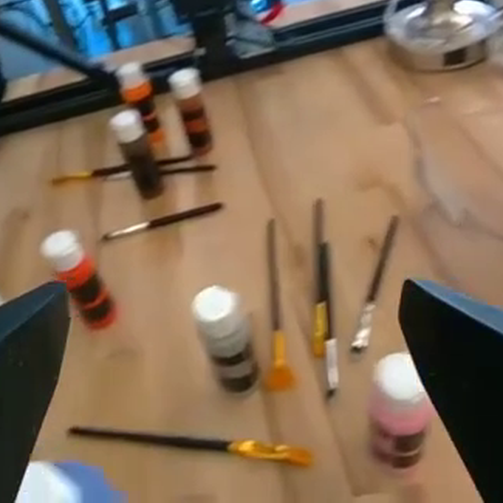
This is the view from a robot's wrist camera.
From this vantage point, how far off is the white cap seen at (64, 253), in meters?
about 0.393 meters
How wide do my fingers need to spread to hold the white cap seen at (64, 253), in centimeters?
about 3.0 centimeters
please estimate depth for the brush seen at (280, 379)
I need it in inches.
about 14.7 inches
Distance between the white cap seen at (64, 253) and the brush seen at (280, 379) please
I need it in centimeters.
about 19.2 centimeters
